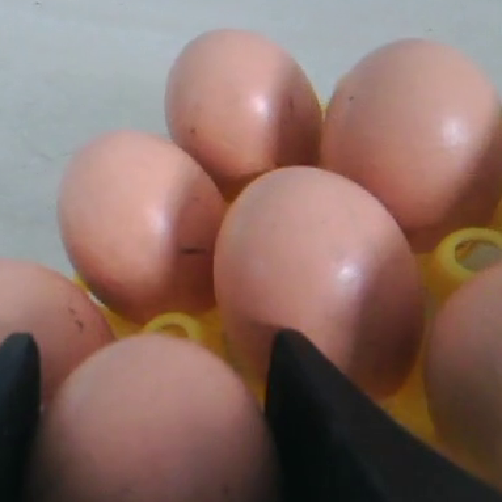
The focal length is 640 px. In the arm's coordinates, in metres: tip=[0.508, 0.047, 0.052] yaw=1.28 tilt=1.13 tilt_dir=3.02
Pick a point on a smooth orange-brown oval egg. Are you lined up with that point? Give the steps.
Smooth orange-brown oval egg: pixel (150, 458)
Where the gripper would land if lowered vertically: (156, 379)
Offset right in the image ≈ 0.006 m
Offset up in the image ≈ -0.024 m
Image right, in the arm's axes = (cos(yaw), sin(yaw)) = (cos(1.28), sin(1.28)) = (0.287, 0.958)
Image up, in the arm's axes = (-sin(yaw), cos(yaw)) = (-0.958, 0.287)
Move = offset right · image right + offset up · image up = 0.006 · (0.287, 0.958) + (-0.024) · (-0.958, 0.287) = (0.025, -0.001) m
Target = tip + move = (0.508, 0.047) + (0.025, -0.001) = (0.533, 0.046) m
Length of the move = √(0.025² + (-0.001)²) = 0.025 m
Lined up (within 0.02 m)? 0.025 ≥ 0.02, so no
